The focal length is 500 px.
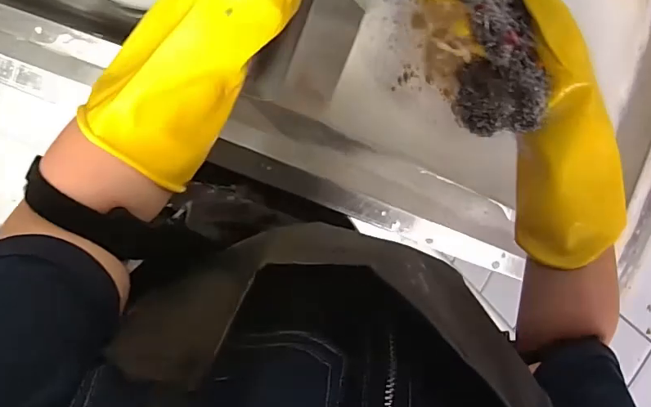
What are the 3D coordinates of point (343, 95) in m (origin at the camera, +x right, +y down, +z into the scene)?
(0.025, -0.132, 0.616)

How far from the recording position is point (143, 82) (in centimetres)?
24.2

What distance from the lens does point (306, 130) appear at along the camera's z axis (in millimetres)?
511

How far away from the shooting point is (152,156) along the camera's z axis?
0.865 feet

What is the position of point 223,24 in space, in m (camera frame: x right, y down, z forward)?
(-0.053, -0.098, 0.259)

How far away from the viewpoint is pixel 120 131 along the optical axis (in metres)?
0.244

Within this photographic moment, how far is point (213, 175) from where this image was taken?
0.514 meters

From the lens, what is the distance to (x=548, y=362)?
368mm

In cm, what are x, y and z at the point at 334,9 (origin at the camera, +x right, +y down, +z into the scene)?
(1.5, -19.1, 47.7)

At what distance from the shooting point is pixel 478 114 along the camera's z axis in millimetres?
351

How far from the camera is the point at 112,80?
267mm

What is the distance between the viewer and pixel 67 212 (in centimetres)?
27.2
